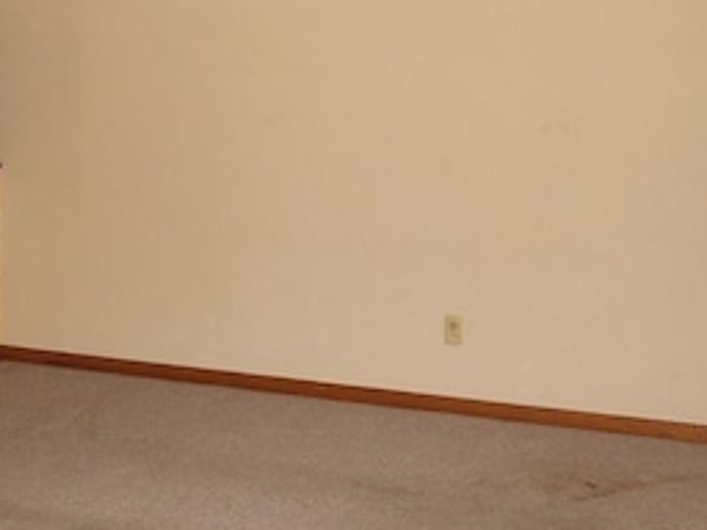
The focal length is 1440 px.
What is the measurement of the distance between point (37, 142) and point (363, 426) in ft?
6.40

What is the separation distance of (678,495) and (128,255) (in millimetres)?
2521

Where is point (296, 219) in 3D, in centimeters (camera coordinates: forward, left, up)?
(579, 23, 18)

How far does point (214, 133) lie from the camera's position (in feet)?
19.3

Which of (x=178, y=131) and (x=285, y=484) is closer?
(x=285, y=484)

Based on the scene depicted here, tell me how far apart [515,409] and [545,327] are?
0.34 metres

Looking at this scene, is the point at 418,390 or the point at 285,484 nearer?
the point at 285,484

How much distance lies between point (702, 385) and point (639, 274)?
45 cm

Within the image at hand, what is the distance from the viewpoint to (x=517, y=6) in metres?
5.38

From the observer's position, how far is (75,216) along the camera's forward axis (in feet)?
20.2

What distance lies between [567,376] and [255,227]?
136 centimetres

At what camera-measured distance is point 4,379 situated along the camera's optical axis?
19.6 ft

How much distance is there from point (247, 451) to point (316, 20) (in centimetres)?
172

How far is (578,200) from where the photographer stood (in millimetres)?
5397

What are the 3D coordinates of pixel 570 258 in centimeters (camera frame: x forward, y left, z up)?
(544, -79, 3)

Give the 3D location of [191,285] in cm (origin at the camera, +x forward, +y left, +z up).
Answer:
(601, 68, -9)

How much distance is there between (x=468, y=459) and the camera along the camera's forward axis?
16.6ft

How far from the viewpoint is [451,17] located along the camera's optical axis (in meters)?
5.46

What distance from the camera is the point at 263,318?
591 cm

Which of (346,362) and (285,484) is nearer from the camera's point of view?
(285,484)

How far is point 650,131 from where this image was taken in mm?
5278
